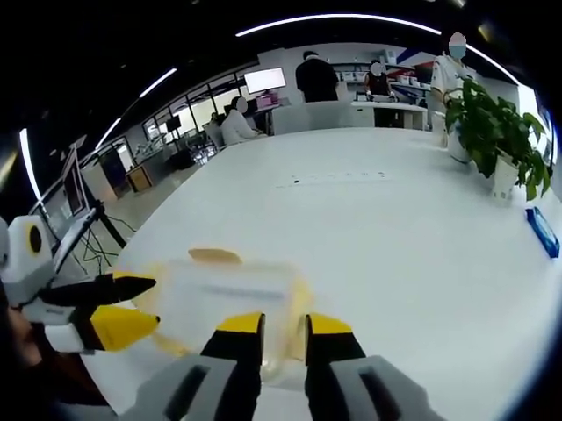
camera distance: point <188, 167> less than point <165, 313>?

No

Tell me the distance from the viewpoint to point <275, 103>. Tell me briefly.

It's roughly 2266 millimeters from the lens.

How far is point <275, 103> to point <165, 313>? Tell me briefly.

2782 millimeters

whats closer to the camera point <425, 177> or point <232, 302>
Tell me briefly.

Closer: point <232, 302>

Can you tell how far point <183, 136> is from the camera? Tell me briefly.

About 3727 millimeters from the camera.

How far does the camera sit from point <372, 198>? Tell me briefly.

The camera is 320 millimeters from point <372, 198>.

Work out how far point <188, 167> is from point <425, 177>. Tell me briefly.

Approximately 4120 millimeters.

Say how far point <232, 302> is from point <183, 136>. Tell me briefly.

Best guess: 4811 millimeters.

